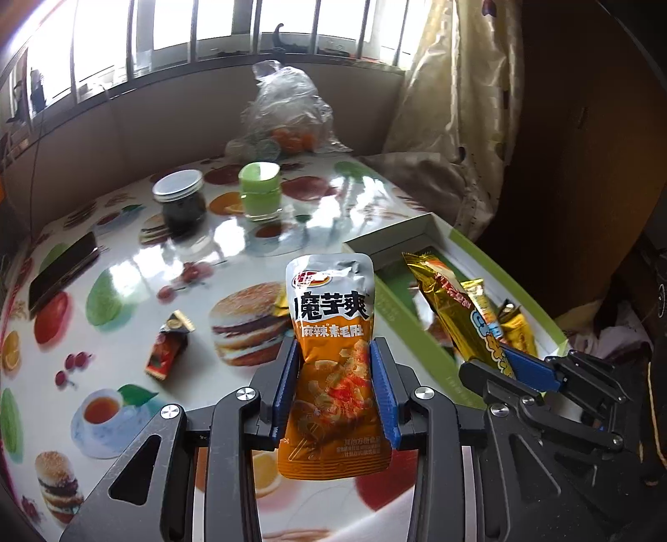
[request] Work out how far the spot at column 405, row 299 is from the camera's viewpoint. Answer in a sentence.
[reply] It's about 0.258 m away.
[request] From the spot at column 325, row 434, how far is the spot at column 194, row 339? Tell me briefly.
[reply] Around 0.165 m.
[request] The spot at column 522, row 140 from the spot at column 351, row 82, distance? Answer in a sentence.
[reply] They're about 0.567 m apart.
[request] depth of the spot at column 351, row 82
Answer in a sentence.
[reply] It's 0.524 m away.
